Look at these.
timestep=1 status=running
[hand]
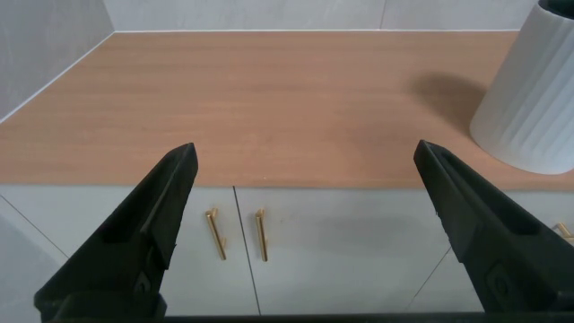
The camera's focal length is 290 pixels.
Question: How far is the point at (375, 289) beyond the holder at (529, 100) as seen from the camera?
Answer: 39.5 centimetres

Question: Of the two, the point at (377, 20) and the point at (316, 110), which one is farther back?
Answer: the point at (377, 20)

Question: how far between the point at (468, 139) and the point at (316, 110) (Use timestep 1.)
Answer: 26.6 centimetres

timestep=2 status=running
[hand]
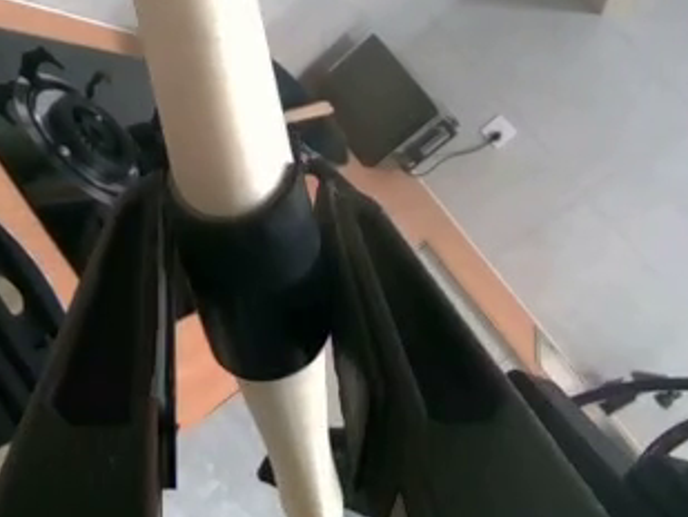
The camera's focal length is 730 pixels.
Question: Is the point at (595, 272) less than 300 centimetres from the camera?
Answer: yes

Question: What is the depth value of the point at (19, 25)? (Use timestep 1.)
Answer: 57.5 centimetres

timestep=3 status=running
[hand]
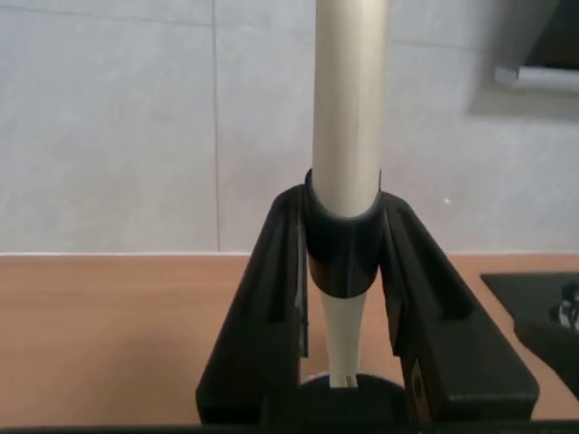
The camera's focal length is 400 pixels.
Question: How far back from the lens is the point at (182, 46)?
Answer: 60.5 centimetres

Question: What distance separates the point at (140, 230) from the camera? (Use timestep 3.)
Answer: 76.8 centimetres

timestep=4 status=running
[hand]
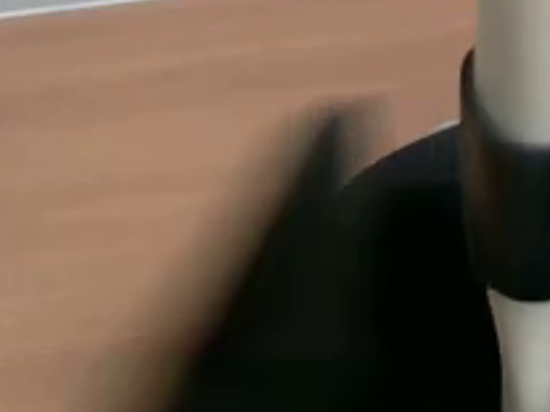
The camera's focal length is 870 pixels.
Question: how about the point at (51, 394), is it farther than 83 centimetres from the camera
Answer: no

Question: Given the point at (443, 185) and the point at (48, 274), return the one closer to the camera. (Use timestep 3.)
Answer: the point at (48, 274)

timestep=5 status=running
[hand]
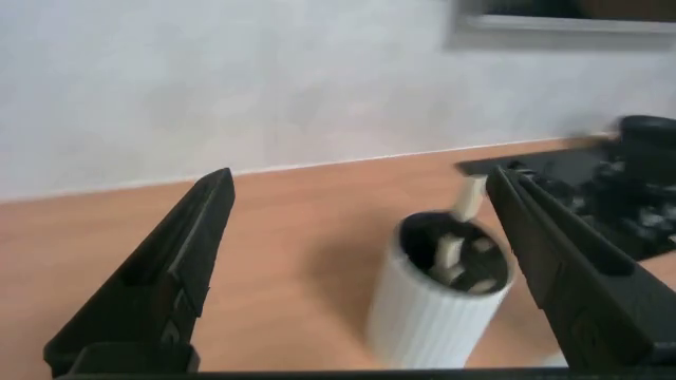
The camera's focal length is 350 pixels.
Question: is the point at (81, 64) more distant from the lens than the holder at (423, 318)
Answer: yes

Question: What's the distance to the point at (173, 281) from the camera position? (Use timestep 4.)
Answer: 46.0 centimetres

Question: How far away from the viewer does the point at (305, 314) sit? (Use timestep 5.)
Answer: 54.3 centimetres

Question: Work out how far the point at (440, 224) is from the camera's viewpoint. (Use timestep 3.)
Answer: 83.9 centimetres

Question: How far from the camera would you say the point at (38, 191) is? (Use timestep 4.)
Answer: 52.9 centimetres

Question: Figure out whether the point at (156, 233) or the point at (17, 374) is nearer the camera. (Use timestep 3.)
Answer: the point at (17, 374)

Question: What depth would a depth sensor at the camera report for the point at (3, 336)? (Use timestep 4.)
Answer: 45.2 centimetres

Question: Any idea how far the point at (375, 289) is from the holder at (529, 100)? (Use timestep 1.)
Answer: 58.1 centimetres

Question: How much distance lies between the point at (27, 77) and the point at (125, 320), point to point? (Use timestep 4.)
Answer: 24.3 centimetres

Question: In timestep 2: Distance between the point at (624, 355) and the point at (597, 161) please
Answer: 53.3 centimetres

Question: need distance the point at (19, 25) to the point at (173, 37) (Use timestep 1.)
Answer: 34.9 centimetres

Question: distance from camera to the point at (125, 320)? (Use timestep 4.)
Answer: 44.7 centimetres

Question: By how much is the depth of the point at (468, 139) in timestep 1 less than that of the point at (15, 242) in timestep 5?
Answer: 9.4 centimetres

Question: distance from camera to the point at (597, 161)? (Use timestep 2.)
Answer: 210.2 centimetres

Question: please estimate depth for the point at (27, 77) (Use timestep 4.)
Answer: 62.1 centimetres

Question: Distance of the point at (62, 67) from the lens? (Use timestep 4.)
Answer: 62.7 centimetres

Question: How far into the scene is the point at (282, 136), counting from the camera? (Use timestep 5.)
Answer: 86.7 centimetres

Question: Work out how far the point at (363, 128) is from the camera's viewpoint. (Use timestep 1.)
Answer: 50.7 centimetres

